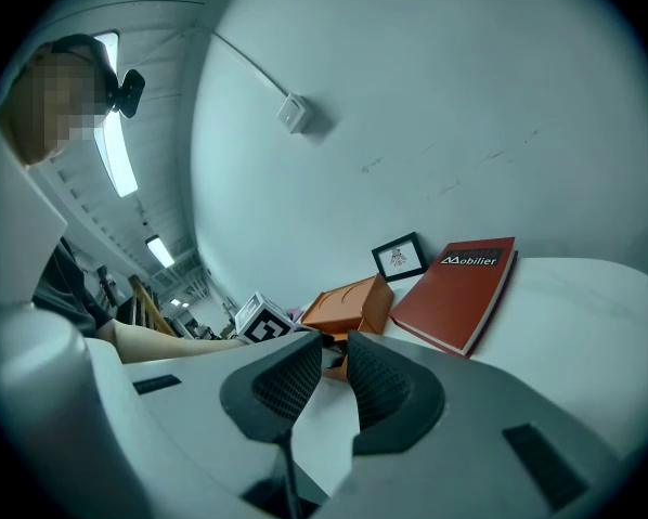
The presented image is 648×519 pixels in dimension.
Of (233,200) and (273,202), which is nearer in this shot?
(273,202)

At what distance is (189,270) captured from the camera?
3.665 m

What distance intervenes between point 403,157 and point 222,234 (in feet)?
5.055

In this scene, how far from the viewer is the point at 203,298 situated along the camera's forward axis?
3.895 m

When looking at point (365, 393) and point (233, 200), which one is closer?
point (365, 393)

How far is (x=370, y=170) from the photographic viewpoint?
1.273 ft

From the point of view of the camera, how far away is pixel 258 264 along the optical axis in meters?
1.192

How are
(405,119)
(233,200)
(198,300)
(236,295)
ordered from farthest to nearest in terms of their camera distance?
1. (198,300)
2. (236,295)
3. (233,200)
4. (405,119)

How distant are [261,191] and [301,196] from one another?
25.4cm

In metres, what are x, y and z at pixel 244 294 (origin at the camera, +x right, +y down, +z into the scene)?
(-1.071, 0.471, 2.086)

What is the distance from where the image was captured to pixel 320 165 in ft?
1.518

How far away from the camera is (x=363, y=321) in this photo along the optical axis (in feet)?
1.033

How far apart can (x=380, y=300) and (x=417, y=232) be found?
210 mm

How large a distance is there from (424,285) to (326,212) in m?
0.384

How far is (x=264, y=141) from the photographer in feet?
1.733

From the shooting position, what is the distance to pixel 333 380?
0.991ft

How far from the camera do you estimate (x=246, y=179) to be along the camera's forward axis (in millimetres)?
722

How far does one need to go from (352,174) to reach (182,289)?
5.159 metres

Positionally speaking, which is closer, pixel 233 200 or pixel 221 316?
pixel 233 200

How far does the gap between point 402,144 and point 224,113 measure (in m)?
0.835

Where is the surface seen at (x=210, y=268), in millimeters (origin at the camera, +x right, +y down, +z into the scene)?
(-2254, 189, 2931)

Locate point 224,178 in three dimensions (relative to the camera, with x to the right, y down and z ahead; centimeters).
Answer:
(-60.5, -48.3, 84.7)

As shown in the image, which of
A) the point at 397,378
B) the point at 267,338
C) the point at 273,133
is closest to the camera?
the point at 397,378
